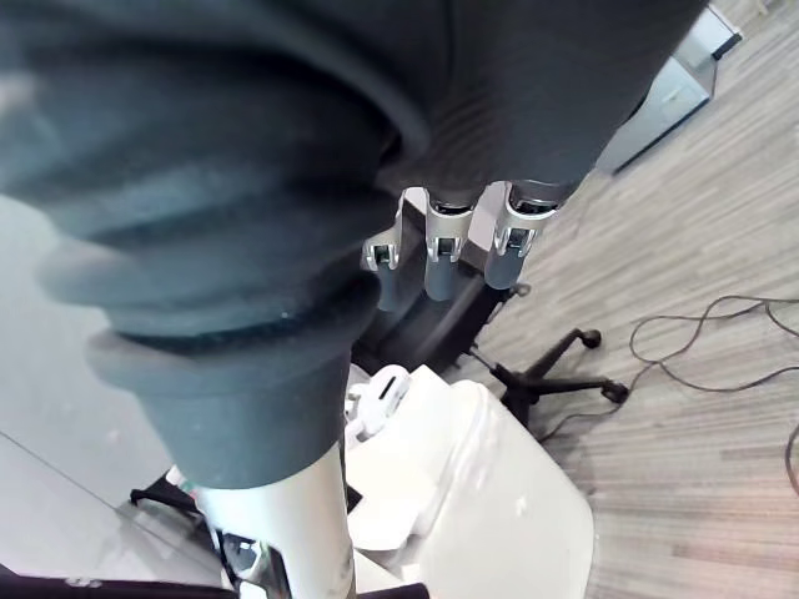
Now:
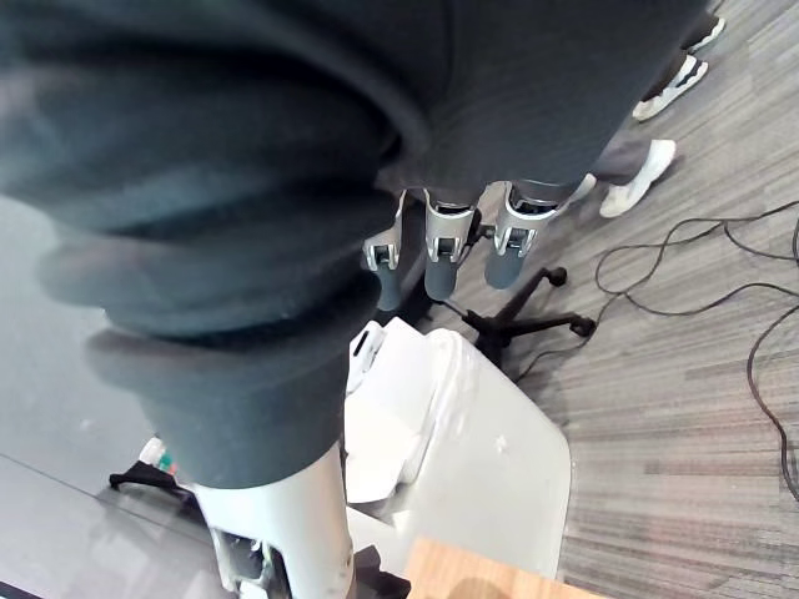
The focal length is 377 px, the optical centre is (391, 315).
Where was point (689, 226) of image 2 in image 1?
[729, 302]
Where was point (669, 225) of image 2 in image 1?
[709, 299]
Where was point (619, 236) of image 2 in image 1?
[657, 305]
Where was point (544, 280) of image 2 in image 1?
[577, 340]
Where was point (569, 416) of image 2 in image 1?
[596, 484]
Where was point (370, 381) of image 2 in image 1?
[391, 426]
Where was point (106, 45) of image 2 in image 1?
on the gripper
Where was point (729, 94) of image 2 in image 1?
[774, 175]
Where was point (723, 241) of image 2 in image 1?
[764, 321]
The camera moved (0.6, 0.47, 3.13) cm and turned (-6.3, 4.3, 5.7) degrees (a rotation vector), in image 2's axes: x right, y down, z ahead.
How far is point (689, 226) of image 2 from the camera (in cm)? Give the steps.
Match in image 1: (729, 302)
Lens distortion: small
Without the rotation = (729, 302) rotated by (6.3, -4.3, -5.7) degrees = (681, 232)
Parallax in x = 681 − 689 = -8 px, too small to triangulate
Estimated depth ≈ 88.9 cm
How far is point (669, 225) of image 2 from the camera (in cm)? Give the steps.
Match in image 1: (709, 299)
Lens distortion: small
Without the rotation = (709, 299) rotated by (6.3, -4.3, -5.7) degrees = (663, 230)
Parallax in x = 663 − 669 = -6 px, too small to triangulate
Estimated depth ≈ 94.5 cm
